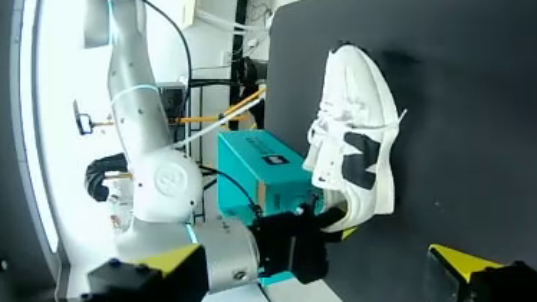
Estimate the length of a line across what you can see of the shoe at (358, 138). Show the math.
Real span ≈ 12.2 cm
Opposite edges: (309, 136), (394, 141)
Apparent span = √((394 − 309)² + (141 − 136)²) = 85 px
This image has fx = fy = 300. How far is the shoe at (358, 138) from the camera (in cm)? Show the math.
Distance = focal length × real span / apparent span = 300 × 12.2 / 85 = 43.1 cm
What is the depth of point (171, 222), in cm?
34.7
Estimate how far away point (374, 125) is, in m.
0.40
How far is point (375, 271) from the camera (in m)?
0.57
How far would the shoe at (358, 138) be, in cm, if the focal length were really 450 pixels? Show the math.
Distance = focal length × real span / apparent span = 450 × 12.2 / 85 = 64.6 cm
